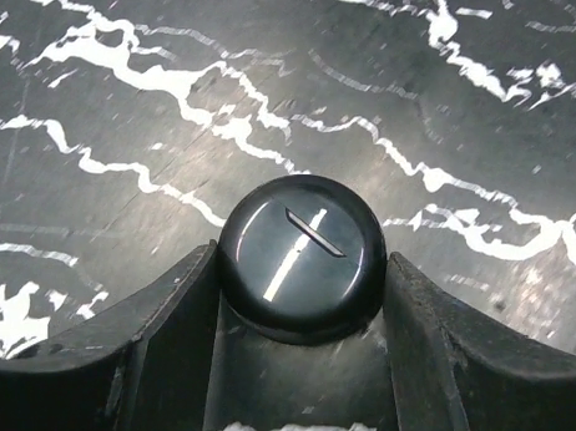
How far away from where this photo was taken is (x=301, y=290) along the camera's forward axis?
13.2 cm

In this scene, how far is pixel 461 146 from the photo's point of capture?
0.16 meters

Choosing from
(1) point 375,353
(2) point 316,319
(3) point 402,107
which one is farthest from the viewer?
(3) point 402,107

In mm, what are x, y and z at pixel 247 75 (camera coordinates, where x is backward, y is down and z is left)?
(-175, -50, 14)

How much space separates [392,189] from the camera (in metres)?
0.16

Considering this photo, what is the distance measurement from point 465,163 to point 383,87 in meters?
0.04

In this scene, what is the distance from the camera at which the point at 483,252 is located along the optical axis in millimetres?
149

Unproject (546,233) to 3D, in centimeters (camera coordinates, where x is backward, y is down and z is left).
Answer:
(-14.7, 0.6, -8.0)

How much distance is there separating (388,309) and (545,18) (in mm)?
130

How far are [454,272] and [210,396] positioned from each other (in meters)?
0.10

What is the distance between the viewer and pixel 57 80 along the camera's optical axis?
0.608 feet

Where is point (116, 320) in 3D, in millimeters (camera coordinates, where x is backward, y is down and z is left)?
(-93, 20, 32)

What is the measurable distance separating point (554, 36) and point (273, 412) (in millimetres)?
154

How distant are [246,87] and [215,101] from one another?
12 millimetres

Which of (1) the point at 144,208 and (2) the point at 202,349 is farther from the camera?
(1) the point at 144,208

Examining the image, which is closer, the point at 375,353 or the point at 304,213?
the point at 375,353

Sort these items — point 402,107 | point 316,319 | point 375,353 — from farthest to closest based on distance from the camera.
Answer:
point 402,107, point 316,319, point 375,353

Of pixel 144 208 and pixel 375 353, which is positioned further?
pixel 144 208

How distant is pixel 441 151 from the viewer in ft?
0.52

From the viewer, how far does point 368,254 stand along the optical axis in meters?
0.13

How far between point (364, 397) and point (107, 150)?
0.13 m

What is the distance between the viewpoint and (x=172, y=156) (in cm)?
17.1

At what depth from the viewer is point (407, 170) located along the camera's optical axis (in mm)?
158
